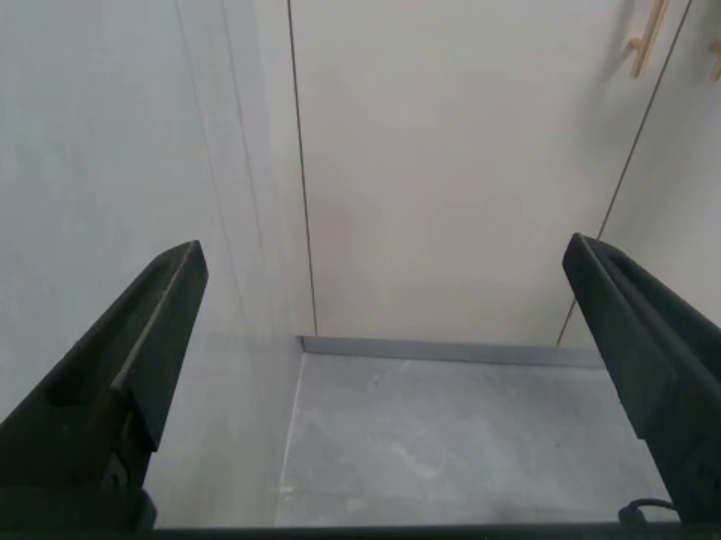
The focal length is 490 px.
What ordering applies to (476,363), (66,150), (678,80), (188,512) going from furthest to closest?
(476,363), (678,80), (188,512), (66,150)

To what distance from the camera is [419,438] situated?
799 millimetres

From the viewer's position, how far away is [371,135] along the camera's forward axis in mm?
587

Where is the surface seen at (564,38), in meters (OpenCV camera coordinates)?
(0.208, -0.238, 0.501)

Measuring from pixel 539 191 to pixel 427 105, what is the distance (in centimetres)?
18.8

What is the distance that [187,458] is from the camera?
354 mm

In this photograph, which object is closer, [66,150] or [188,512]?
[66,150]

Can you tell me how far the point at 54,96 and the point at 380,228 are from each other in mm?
507

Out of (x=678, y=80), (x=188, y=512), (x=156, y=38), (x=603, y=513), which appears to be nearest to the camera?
(x=156, y=38)

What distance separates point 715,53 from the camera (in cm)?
51.5

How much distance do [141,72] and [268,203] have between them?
11.72 inches

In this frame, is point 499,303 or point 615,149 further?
point 499,303

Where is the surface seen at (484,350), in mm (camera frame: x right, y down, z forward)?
(229, 148, 902)

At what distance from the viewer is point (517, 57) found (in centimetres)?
51.7

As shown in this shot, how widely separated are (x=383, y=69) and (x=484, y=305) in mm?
393

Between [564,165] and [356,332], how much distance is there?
40.6 cm

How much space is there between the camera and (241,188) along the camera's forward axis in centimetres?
45.2

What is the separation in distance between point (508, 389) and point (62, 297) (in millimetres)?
807

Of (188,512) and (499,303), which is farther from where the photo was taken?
(499,303)

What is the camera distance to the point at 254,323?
1.714 ft

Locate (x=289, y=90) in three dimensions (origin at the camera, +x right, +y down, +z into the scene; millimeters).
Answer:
(-81, -205, 558)

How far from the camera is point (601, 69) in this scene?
1.718 feet

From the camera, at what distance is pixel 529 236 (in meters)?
0.672
